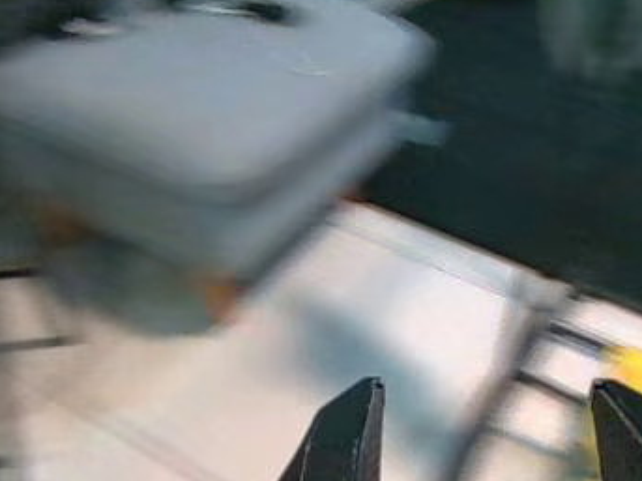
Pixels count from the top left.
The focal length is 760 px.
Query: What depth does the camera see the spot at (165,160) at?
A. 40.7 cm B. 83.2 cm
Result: B.
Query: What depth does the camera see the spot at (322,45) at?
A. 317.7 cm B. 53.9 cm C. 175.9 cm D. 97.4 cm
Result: D.
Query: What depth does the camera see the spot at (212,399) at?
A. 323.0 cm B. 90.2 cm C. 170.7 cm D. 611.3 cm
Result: B.
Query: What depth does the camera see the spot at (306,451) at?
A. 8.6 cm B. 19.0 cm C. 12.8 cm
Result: A.
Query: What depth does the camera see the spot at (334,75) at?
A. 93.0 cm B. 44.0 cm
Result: A.
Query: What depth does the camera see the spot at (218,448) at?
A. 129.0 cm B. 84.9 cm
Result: B.
